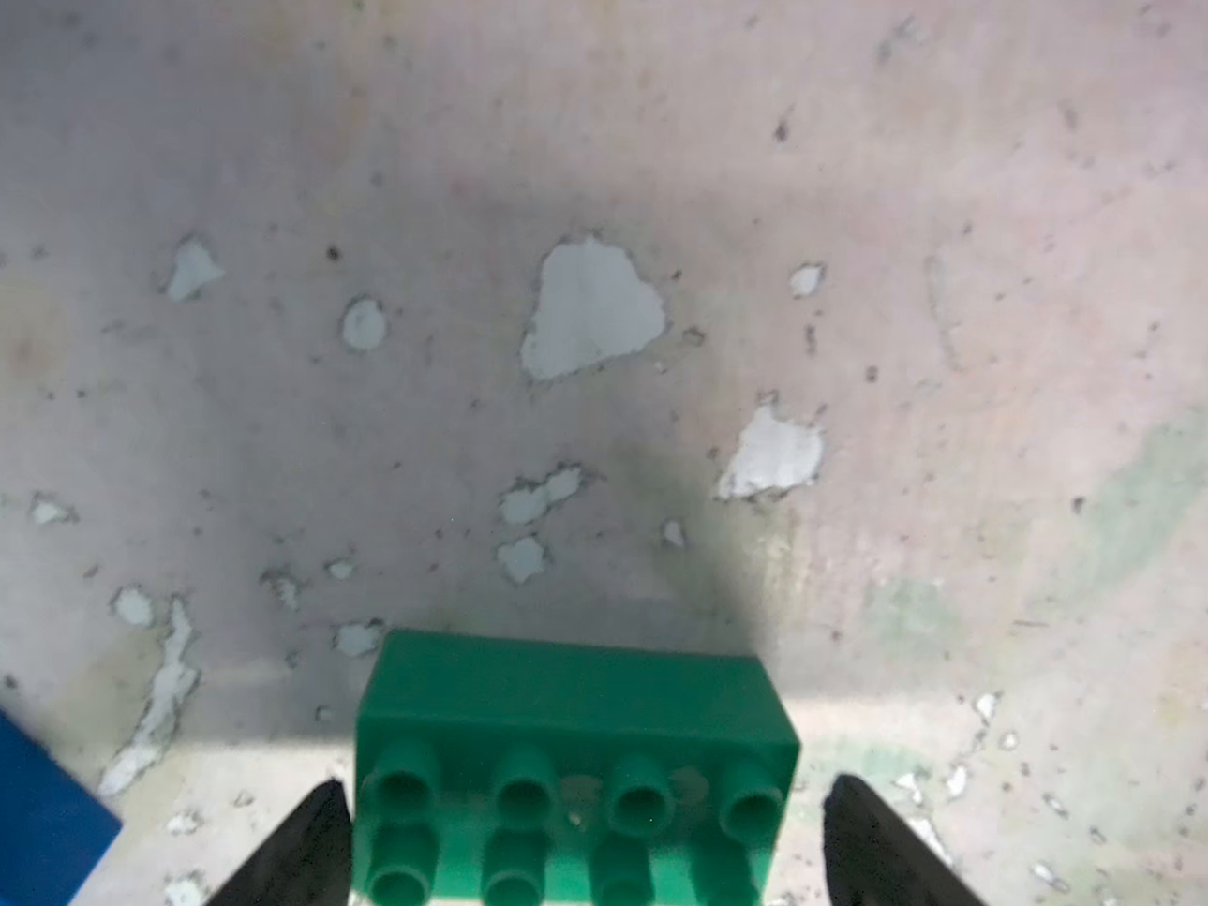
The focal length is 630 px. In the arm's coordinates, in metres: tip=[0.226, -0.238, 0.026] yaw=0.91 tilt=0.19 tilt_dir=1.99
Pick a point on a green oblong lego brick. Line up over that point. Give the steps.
Green oblong lego brick: pixel (574, 767)
Going straight down, the gripper lands at: (587, 787)
Error right in the image ≈ -0.002 m
Error up in the image ≈ 0.007 m
Image right, in the arm's axes = (cos(yaw), sin(yaw)) = (cos(0.91), sin(0.91)) = (0.614, 0.790)
Image up, in the arm's axes = (-sin(yaw), cos(yaw)) = (-0.790, 0.614)
Move = error right × image right + error up × image up = -0.002 × (0.614, 0.790) + 0.007 × (-0.790, 0.614) = (-0.007, 0.003) m
New position = tip + move = (0.226, -0.238) + (-0.007, 0.003) = (0.219, -0.235) m
Distance to move = √((-0.007)² + 0.003²) = 0.008 m
Lined up before moving (within 0.02 m)? 0.008 < 0.02, so yes
